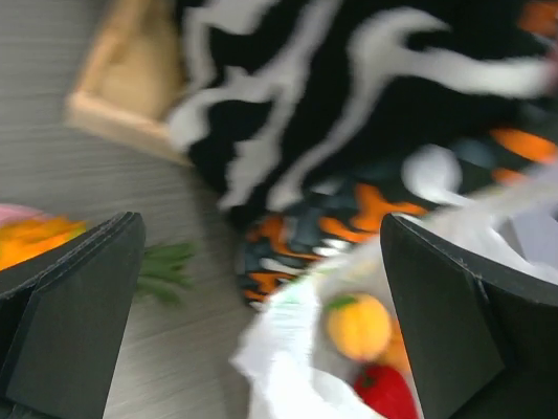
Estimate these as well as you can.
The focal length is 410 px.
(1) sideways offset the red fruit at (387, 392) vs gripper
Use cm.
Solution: Close to 14.3 cm to the right.
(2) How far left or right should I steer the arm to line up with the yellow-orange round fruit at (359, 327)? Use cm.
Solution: 11.1 cm to the right or so.
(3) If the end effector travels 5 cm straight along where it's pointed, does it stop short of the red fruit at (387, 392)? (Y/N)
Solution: N
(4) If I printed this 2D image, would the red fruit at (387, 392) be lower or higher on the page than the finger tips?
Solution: The red fruit at (387, 392) is lower in the 2D image.
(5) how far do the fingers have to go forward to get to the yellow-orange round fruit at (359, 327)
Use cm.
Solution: Around 9.0 cm forward.
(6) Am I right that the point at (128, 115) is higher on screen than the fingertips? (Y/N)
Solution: Y.
